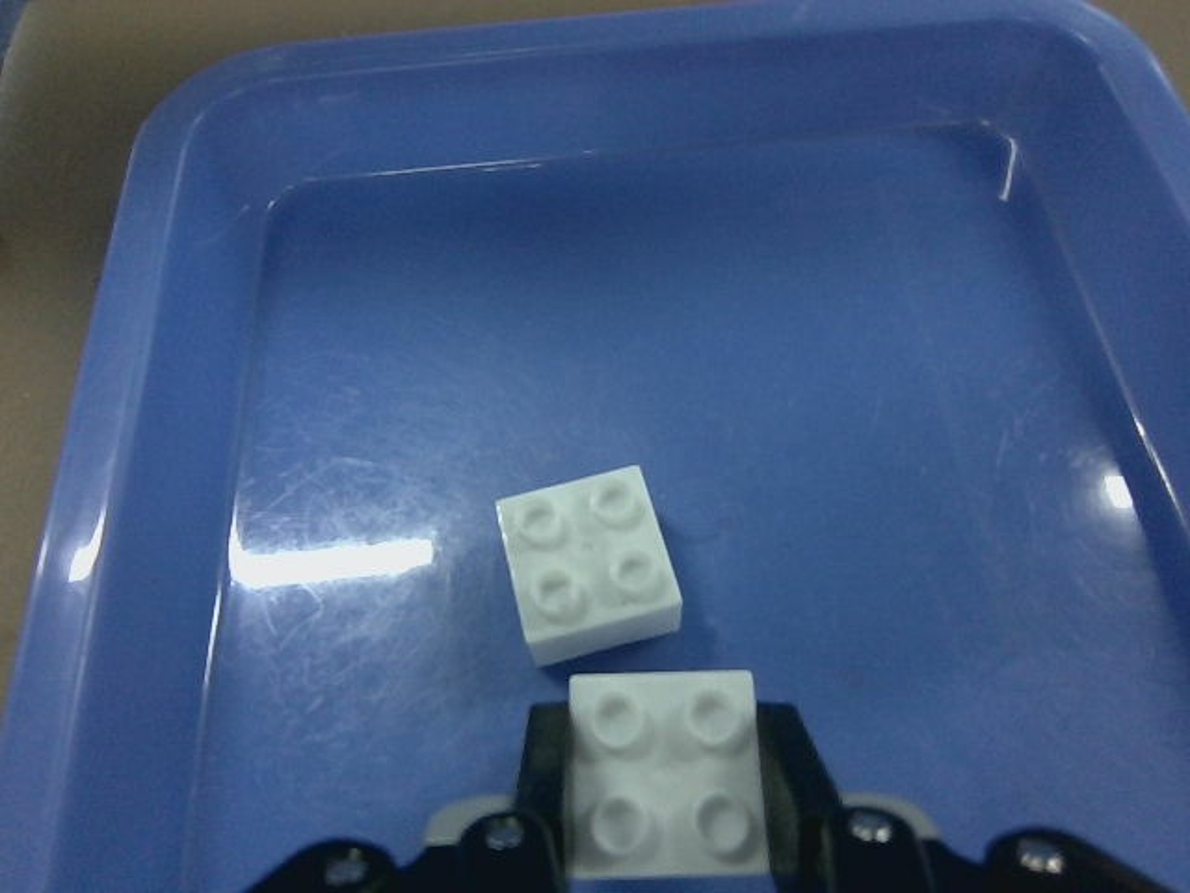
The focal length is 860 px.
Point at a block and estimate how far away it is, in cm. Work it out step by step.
Pixel: (584, 547)
Opposite edges: (567, 482), (610, 646)
Span in pixels = sqrt((610 - 567)^2 + (646 - 482)^2) = 170 px
True span ≈ 3.5 cm
Depth = focal length * true span / span in pixels = 860 * 3.5 / 170 = 17.7 cm
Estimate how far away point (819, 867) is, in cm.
11.6
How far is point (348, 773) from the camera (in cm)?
17.7
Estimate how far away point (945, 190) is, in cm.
24.4
